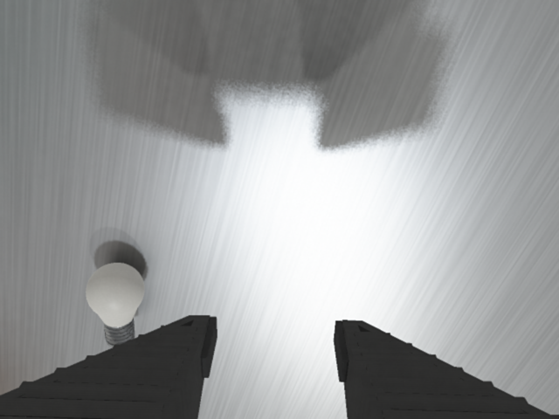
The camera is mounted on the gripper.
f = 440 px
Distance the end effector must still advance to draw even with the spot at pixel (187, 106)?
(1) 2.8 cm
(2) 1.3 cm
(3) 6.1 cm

(3)

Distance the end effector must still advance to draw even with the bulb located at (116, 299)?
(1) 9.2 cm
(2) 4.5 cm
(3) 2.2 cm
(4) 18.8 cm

(2)

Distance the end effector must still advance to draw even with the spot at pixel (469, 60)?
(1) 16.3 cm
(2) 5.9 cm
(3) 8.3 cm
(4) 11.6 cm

(2)

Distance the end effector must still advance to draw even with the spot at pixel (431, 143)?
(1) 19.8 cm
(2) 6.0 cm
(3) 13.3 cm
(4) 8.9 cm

(2)

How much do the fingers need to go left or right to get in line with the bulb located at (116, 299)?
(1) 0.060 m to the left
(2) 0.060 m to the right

(1)

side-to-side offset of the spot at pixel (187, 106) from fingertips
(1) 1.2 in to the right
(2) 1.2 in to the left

(2)

